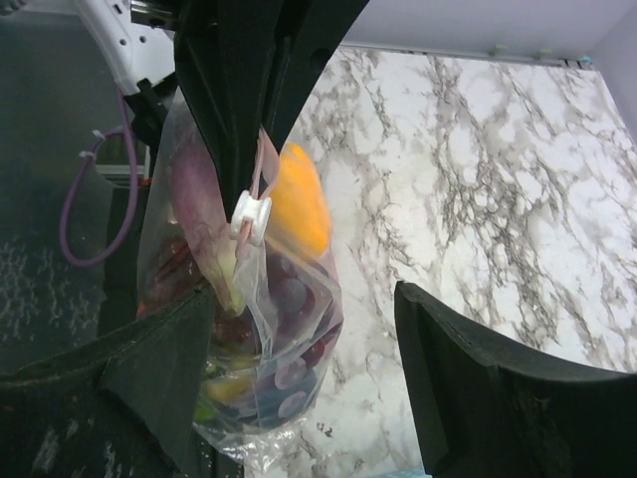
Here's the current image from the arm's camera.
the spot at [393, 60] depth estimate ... 27 inches
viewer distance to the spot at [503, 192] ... 24 inches
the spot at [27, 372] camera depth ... 3 inches
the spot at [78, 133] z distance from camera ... 20 inches
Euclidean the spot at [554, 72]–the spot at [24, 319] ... 37 inches
